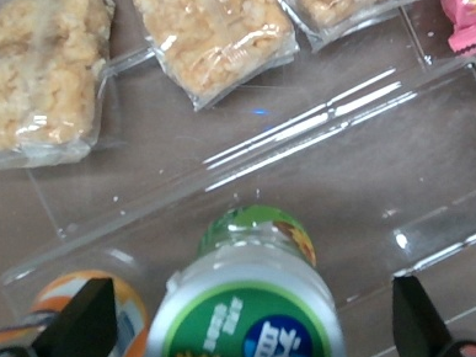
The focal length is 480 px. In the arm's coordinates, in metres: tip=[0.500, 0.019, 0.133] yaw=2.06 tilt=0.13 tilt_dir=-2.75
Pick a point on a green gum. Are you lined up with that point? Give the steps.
Green gum: pixel (246, 346)
Going straight down, the gripper lands at: (258, 281)
Gap right in the picture ≈ -0.002 m
Gap up in the picture ≈ -0.007 m
Picture right, in the arm's axes = (cos(yaw), sin(yaw)) = (cos(2.06), sin(2.06)) = (-0.470, 0.883)
Picture up, in the arm's axes = (-sin(yaw), cos(yaw)) = (-0.883, -0.470)
Move = gap right * picture right + gap up * picture up = -0.002 * (-0.470, 0.883) + (-0.007) * (-0.883, -0.470) = (0.007, 0.002) m
Target = tip + move = (0.500, 0.019) + (0.007, 0.002) = (0.507, 0.021) m
Length of the move = sqrt(0.007^2 + 0.002^2) = 0.007 m
Lined up (within 0.02 m)? 0.007 < 0.02, so yes
